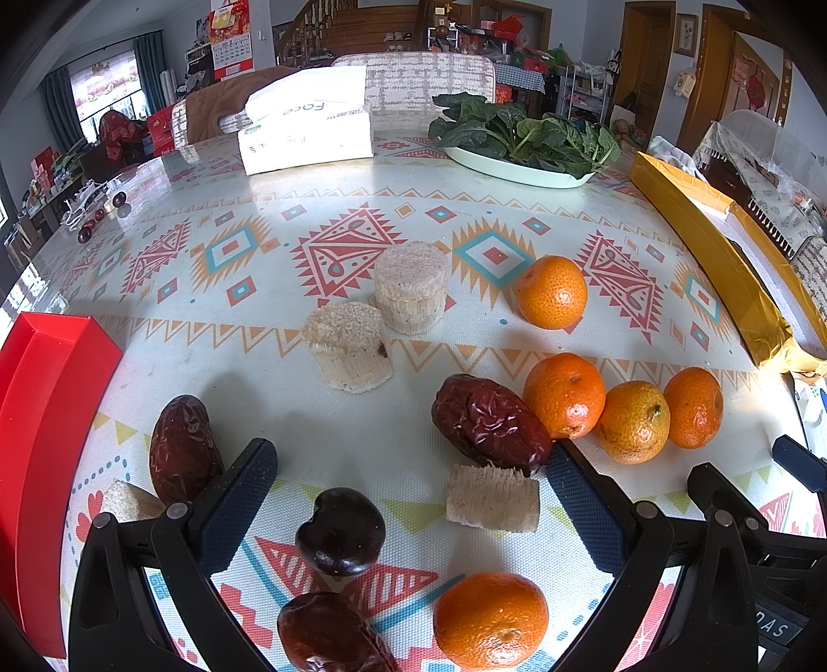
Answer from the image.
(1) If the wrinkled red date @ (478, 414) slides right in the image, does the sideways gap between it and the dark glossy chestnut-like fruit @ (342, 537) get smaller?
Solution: No
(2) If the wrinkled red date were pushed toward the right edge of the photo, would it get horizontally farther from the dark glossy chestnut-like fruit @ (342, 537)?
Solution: Yes
